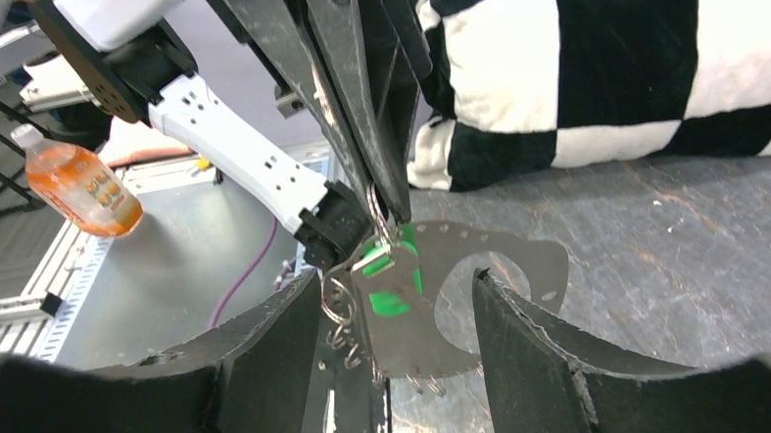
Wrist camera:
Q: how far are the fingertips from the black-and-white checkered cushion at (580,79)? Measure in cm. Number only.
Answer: 44
